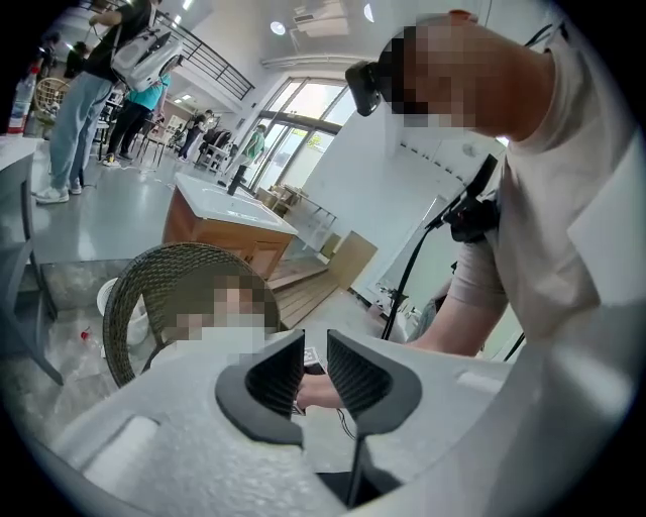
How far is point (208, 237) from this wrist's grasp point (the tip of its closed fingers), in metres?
0.549

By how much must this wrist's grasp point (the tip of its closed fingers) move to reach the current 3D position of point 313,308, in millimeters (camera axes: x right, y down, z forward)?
(-102, 547, 1609)

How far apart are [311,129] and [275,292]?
459.3 cm

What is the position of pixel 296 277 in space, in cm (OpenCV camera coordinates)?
(-30.4, 24.5, 181.1)

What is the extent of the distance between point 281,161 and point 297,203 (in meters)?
2.087

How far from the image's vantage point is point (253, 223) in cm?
62.7

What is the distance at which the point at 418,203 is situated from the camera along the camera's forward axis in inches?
102.11

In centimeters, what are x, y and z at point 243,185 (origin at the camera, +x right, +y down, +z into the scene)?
(-248.9, -230.1, 433.0)

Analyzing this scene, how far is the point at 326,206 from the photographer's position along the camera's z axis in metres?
3.202

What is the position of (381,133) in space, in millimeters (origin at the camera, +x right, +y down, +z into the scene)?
(1306, -2706, 2689)

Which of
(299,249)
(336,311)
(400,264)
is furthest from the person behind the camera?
(400,264)

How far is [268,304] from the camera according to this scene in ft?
1.941

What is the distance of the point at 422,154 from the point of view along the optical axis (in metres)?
2.353

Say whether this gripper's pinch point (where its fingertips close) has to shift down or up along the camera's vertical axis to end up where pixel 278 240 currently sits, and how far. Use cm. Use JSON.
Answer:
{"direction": "up", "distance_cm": 14.7}

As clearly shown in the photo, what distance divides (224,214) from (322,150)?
13.501 ft

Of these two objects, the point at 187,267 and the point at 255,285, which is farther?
the point at 255,285

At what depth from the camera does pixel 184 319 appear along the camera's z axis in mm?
399

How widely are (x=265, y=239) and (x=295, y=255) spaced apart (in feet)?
4.992

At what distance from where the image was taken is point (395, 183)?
106.69 inches

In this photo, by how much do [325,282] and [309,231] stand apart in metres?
1.100

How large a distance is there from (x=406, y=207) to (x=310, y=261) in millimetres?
2119

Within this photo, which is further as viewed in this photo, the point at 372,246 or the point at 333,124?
the point at 333,124

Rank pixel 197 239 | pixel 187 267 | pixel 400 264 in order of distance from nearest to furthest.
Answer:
pixel 187 267 < pixel 197 239 < pixel 400 264

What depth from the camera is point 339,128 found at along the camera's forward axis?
3296 millimetres

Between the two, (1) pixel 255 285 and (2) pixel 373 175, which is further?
(2) pixel 373 175

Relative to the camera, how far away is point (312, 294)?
190.1 centimetres

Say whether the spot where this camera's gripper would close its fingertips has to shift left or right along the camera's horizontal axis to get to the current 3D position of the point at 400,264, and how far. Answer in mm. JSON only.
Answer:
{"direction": "right", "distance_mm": 1556}
